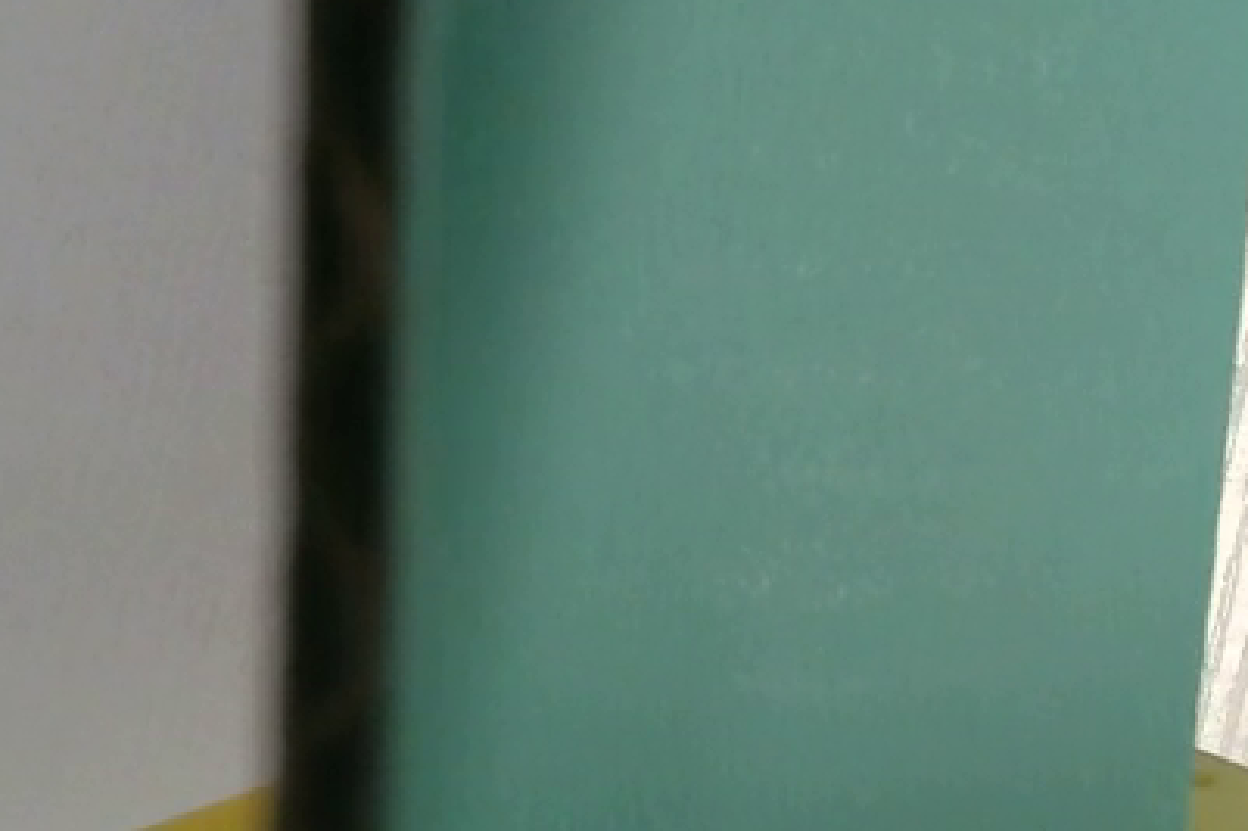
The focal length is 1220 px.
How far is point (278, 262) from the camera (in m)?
0.154
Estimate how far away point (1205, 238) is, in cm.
6.0
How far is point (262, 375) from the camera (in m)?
0.155
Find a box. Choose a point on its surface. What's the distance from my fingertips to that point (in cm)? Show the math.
Where the fingertips would meet: pixel (761, 791), depth ≈ 9.3 cm
Box: pixel (810, 371), depth ≈ 5.7 cm
Ahead = object depth - fingertip depth = 5.7 - 9.3 = -3.6 cm
Right of the fingertips ≈ 0.2 cm
Down from the fingertips ≈ -3.3 cm
Total distance = √(ahead² + right² + down²) = √((-3.6)² + 0.2² + (-3.3)²) = 4.9 cm
